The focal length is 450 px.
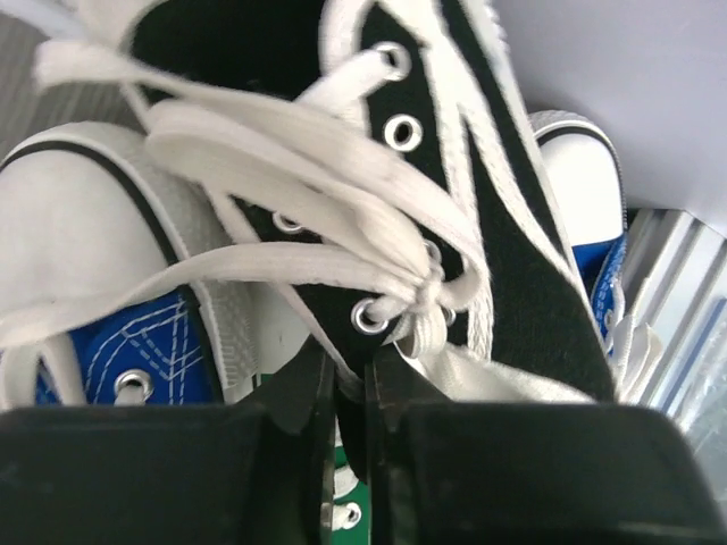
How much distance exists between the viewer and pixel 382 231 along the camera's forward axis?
0.09 metres

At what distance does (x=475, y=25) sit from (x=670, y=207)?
0.716 feet

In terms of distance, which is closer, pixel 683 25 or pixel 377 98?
pixel 377 98

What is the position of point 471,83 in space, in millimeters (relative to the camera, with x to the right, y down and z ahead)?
(25, -42, 97)

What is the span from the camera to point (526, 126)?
0.10m

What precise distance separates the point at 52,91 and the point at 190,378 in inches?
4.70

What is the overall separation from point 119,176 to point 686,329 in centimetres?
30.8

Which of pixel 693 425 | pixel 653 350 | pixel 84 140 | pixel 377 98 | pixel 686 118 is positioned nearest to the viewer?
pixel 377 98

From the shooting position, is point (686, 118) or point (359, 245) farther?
point (686, 118)

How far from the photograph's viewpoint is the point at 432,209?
3.71 inches

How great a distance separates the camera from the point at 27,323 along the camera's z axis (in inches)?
4.33

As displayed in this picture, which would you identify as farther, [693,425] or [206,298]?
[693,425]

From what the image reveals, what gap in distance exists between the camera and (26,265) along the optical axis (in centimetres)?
11.3

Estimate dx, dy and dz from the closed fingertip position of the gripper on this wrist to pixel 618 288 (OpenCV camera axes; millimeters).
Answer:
(117, -13, 45)

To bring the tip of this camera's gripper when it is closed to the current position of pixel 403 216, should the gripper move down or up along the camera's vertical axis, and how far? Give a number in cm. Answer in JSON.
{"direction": "up", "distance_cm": 3.1}

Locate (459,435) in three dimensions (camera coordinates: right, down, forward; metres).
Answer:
(0.008, 0.012, 0.033)

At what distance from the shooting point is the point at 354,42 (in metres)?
0.09

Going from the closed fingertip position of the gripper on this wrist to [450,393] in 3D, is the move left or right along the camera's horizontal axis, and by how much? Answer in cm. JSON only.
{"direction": "right", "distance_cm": 2.5}

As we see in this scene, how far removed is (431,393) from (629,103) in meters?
0.15

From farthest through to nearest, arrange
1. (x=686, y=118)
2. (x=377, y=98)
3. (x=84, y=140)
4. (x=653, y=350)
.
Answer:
(x=653, y=350) → (x=686, y=118) → (x=84, y=140) → (x=377, y=98)

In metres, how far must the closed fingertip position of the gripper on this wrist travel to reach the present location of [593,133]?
0.13

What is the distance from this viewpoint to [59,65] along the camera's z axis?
0.303ft

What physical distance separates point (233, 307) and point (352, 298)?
0.147ft

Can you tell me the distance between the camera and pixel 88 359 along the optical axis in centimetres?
11.1

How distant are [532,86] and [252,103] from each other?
137 mm

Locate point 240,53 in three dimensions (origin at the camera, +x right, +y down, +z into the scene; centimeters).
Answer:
(-2.4, -4.7, 9.2)

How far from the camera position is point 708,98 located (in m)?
0.15
